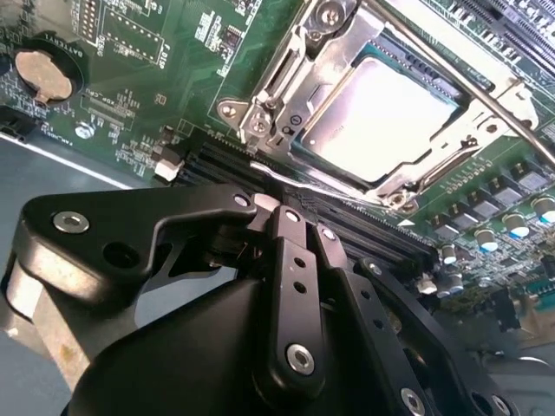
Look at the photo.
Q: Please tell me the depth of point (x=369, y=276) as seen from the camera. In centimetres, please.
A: 11.3cm
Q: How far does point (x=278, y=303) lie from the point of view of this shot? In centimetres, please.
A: 7.4cm
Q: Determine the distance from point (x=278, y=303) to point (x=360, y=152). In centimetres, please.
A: 8.0cm
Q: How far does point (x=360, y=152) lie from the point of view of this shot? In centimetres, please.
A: 13.3cm
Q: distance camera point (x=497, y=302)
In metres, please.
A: 0.208m
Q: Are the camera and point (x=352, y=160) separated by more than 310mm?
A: No
